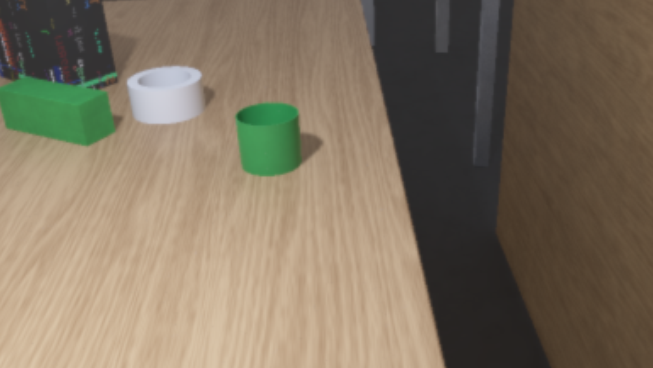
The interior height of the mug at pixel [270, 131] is 0.062 m.
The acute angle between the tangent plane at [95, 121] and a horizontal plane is 90 deg.
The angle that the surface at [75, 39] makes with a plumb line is 0 deg.
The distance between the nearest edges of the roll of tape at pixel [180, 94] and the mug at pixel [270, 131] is 0.146 m.
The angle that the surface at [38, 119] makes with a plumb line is 0 deg.
